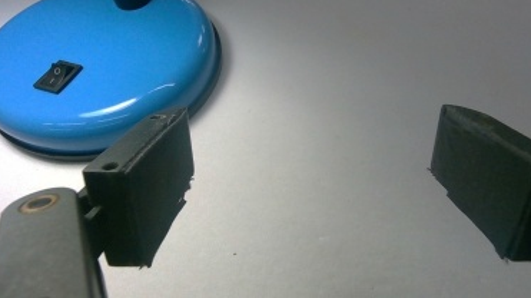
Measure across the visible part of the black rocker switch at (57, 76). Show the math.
Real span ≈ 1.9 cm
Edges: (44, 90), (70, 63)
Span in the image = √((70 − 44)² + (90 − 63)²) = 37 px
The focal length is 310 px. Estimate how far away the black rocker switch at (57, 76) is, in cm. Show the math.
Depth = focal length × real span / span in the image = 310 × 1.9 / 37 = 15.9 cm
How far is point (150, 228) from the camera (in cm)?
7.2
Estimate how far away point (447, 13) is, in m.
0.25
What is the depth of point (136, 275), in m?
0.14
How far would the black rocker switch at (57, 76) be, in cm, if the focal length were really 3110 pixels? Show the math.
Depth = focal length × real span / span in the image = 3110 × 1.9 / 37 = 159.7 cm
